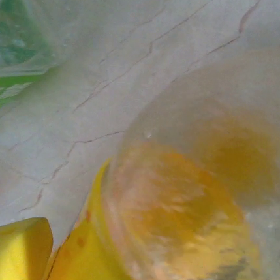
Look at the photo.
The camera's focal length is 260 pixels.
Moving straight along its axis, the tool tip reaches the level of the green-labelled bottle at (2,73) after 2.1 cm.
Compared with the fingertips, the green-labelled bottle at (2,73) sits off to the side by 6.0 cm left.
